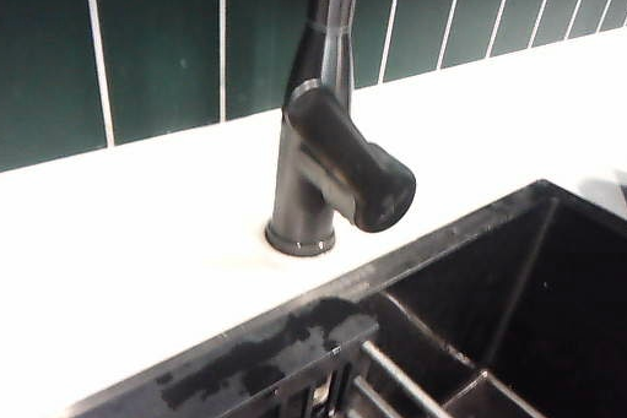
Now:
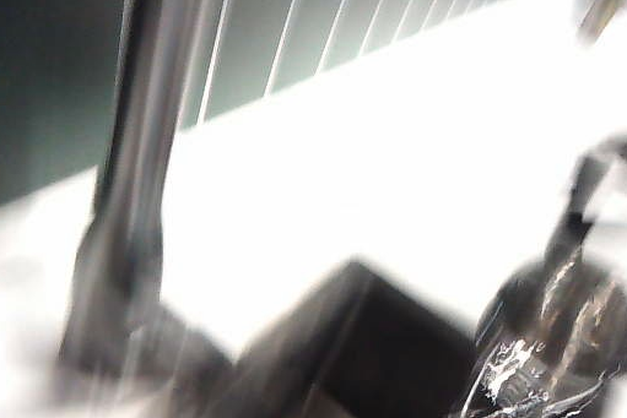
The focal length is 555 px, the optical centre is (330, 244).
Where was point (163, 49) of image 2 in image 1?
out of view
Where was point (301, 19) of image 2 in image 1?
[467, 0]
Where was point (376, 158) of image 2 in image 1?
[546, 139]
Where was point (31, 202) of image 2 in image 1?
[249, 121]
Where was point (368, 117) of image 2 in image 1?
[539, 112]
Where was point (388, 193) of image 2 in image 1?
[558, 163]
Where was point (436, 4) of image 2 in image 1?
[608, 12]
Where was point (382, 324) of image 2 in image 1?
[554, 284]
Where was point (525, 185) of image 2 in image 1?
out of view
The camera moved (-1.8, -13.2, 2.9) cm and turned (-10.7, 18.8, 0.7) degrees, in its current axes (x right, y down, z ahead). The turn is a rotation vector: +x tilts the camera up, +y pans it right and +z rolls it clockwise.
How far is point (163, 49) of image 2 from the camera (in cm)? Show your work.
Match in image 1: out of view, so can't triangulate
Estimated depth ≈ 18.4 cm
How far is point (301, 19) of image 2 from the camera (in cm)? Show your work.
Match in image 1: (467, 0)
Lens distortion: small
Corrected for the turn = (467, 0) rotated by (10.7, -18.8, -0.7) degrees = (282, -129)
Parallax in y = -129 − 19 = -148 px
Pixels from centre = -129 − 244 = -373 px
Depth = (focal length × move down − pixels from centre × move ahead) ÷ parallax = (555 × (-13.2) − (-373) × 2.9) ÷ (-148) = (-7326 − (-1081.7)) ÷ (-148) = -6244.3 ÷ (-148) = 42.2 cm
